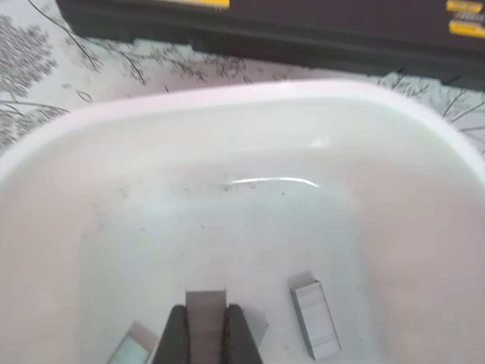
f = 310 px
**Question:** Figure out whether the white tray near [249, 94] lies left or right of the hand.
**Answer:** Right.

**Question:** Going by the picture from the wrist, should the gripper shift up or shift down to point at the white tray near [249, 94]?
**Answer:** Up.

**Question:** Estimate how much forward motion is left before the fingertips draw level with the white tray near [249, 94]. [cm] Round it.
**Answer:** 3 cm.

